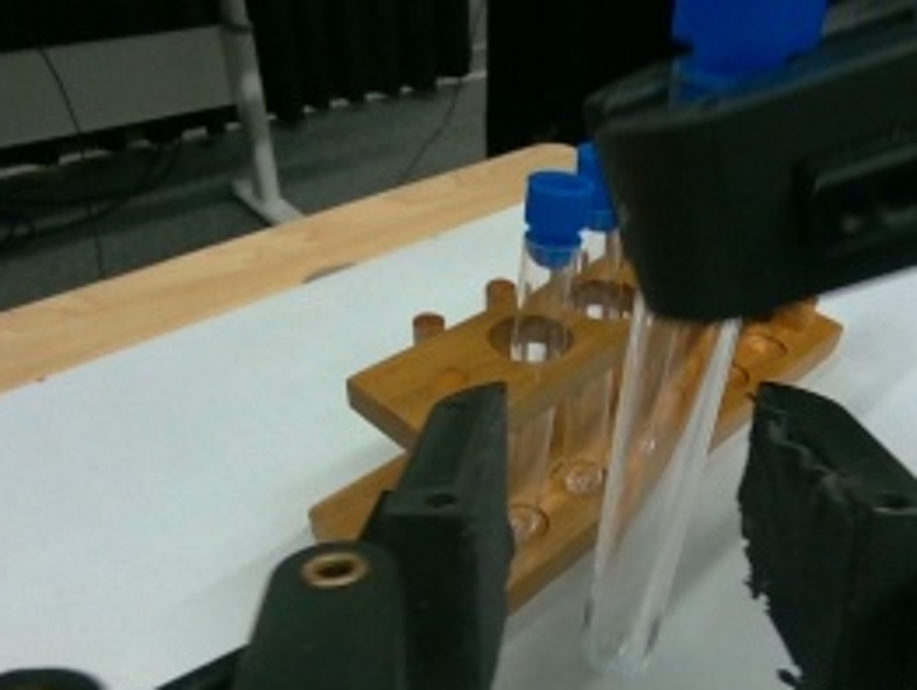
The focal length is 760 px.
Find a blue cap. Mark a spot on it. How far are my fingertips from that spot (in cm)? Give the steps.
Where the fingertips would meet: at (625, 471), depth ≈ 11.4 cm
Blue cap: at (754, 36), depth ≈ 7.8 cm
Ahead = object depth - fingertip depth = 7.8 - 11.4 = -3.6 cm
Right of the fingertips ≈ 1.0 cm
Down from the fingertips ≈ -4.7 cm
Total distance = √(ahead² + right² + down²) = √((-3.6)² + 1.0² + (-4.7)²) = 6.0 cm
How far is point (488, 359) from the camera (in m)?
0.19
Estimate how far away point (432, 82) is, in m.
2.44
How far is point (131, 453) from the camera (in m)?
0.28
